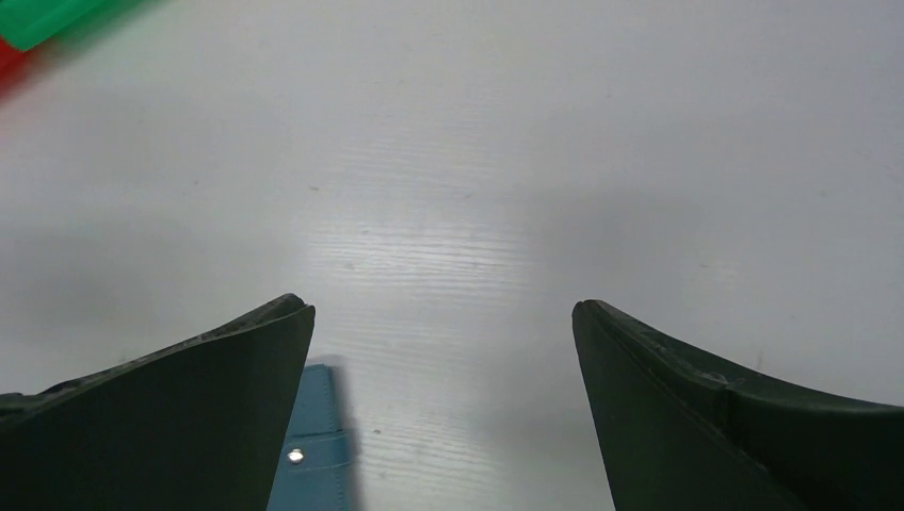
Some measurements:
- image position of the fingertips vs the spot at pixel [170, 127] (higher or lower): lower
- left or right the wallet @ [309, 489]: left
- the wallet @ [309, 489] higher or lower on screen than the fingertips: lower
